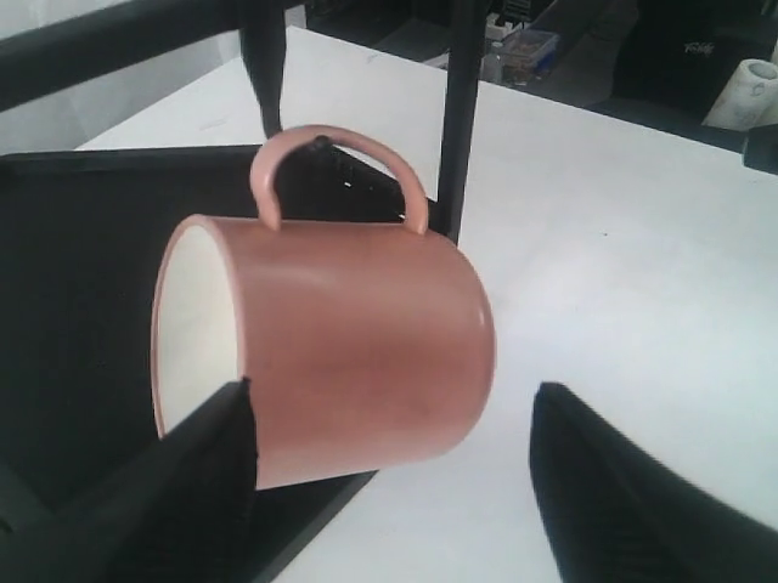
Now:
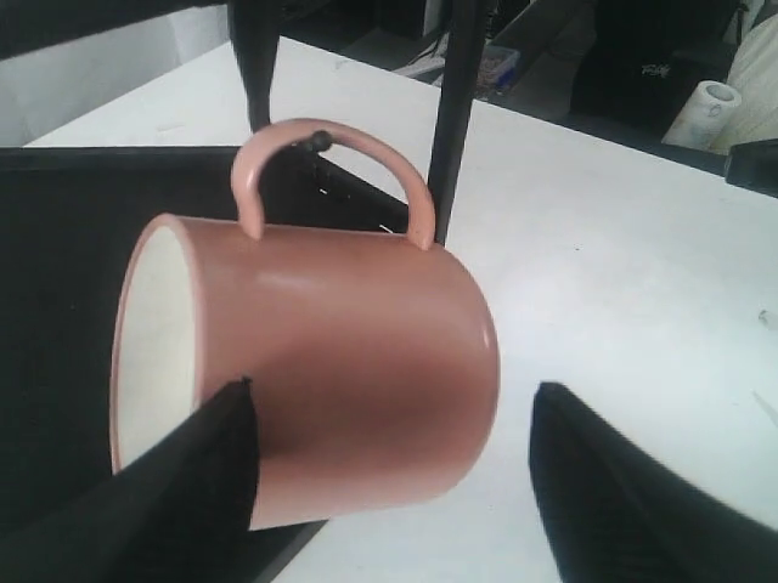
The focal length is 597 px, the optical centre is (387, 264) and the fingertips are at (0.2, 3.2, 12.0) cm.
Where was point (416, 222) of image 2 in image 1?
[411, 212]
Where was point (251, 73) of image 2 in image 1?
[261, 89]
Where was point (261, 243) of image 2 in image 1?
[279, 236]
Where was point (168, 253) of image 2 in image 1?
[199, 250]
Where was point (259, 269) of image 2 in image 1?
[277, 260]
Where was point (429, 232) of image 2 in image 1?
[423, 220]
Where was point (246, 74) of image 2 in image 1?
[257, 90]
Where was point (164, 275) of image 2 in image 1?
[195, 270]
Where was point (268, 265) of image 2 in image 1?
[284, 256]
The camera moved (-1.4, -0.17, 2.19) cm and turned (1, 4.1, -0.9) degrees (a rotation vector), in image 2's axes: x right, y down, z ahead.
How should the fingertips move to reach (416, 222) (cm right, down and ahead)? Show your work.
Same point in image 1: (411, 212)
Lens distortion: small
Without the rotation = (411, 212) rotated by (-1, -4.1, 0.9) degrees = (369, 223)
Disparity in x = 369 - 416 = -47 px
Pixels from centre = 369 - 387 = -18 px
Depth = (focal length · move right - pixels from centre · move ahead) / disparity = (597 · (-1.4) - (-18) · 2.19) / (-47) = (-835.8 - (-39.42)) / (-47) = -796.38 / (-47) = 16.9 cm
Right of the camera = (x - centre x) · depth / focal length = (416 - 387) · 16.9 / 597 = 0.8 cm
Down from the camera = (y - centre y) · depth / focal length = (222 - 264) · 16.9 / 597 = -1.2 cm
From the fingertips = (right, down, depth) - fingertips = (0.8, -1.2, 16.9) - (0.2, 3.2, 12.0) = (0.6, -4.4, 4.9) cm
Would closing now pinch that exact spot? no
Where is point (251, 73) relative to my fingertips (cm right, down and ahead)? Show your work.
Same point in image 1: (261, 89)
Lens distortion: small
Without the rotation = (261, 89) rotated by (-1, -4.1, 0.9) degrees = (219, 95)
Disparity in x = 219 - 251 = -32 px
Pixels from centre = 219 - 387 = -168 px
Depth = (focal length · move right - pixels from centre · move ahead) / disparity = (597 · (-1.4) - (-168) · 2.19) / (-32) = (-835.8 - (-367.92)) / (-32) = -467.88 / (-32) = 14.6 cm
Right of the camera = (x - centre x) · depth / focal length = (251 - 387) · 14.6 / 597 = -3.3 cm
Down from the camera = (y - centre y) · depth / focal length = (73 - 264) · 14.6 / 597 = -4.7 cm
From the fingertips = (right, down, depth) - fingertips = (-3.3, -4.7, 14.6) - (0.2, 3.2, 12.0) = (-3.5, -7.9, 2.6) cm
Would closing now pinch that exact spot? no
